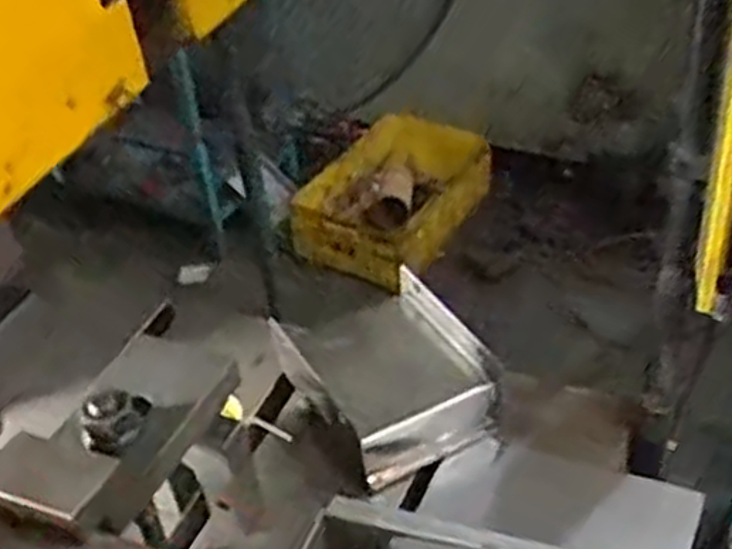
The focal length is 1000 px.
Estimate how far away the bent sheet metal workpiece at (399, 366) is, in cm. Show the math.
Opposite edges: (399, 268), (485, 437)
Real span ≈ 16.2 cm
Span in the image = √((485 - 399)² + (437 - 268)²) = 190 px
Distance = focal length · real span / span in the image = 1000 · 16.2 / 190 = 85.3 cm
